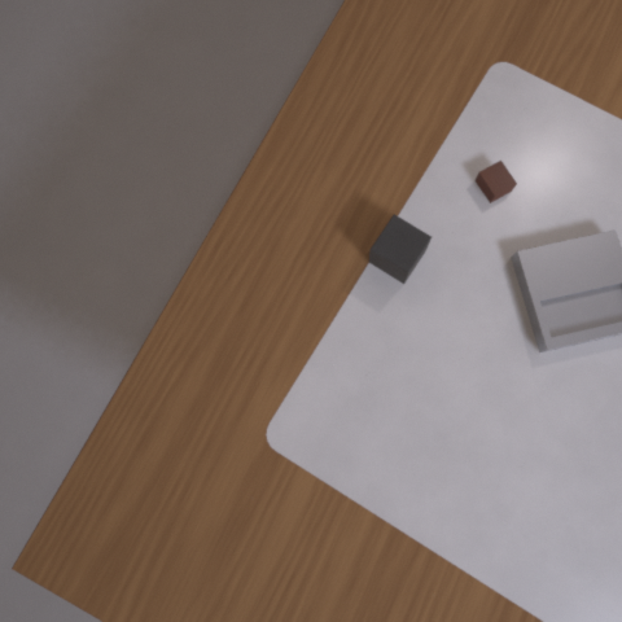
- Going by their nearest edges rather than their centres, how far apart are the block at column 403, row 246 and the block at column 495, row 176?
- 8.3 centimeters.
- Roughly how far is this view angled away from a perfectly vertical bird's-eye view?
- 13 degrees.
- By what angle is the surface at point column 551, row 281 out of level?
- 0 degrees.
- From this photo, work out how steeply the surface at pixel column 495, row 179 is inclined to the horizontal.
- 0 degrees.
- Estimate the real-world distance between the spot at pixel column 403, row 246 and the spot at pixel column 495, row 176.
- 12.5 centimeters.
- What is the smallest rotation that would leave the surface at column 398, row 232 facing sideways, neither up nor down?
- 90 degrees.
